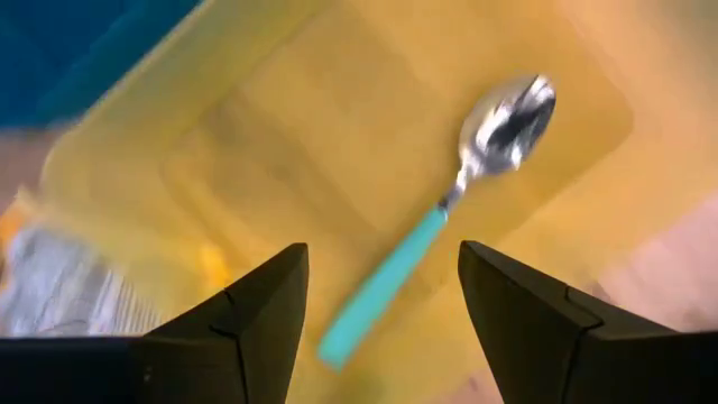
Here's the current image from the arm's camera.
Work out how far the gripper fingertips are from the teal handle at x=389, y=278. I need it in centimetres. approx. 10.3 cm
